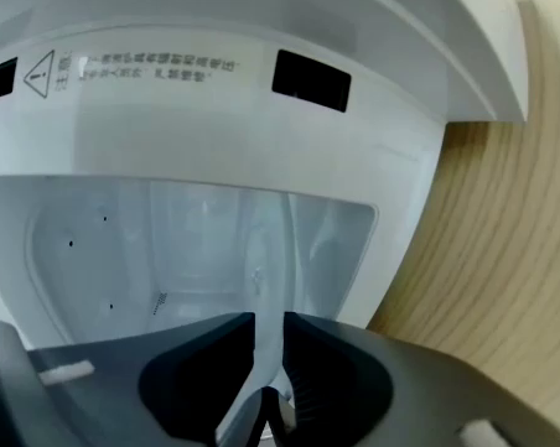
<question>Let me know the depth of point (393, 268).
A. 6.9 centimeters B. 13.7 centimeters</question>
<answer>A</answer>
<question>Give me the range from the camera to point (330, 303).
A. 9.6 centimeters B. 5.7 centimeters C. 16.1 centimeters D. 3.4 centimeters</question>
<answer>A</answer>
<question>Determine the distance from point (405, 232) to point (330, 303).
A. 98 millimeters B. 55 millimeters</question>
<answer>B</answer>
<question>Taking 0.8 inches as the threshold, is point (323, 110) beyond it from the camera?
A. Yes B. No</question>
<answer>A</answer>
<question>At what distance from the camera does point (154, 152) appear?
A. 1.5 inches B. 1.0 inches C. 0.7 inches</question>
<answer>A</answer>
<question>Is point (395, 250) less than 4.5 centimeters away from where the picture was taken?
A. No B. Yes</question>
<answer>A</answer>
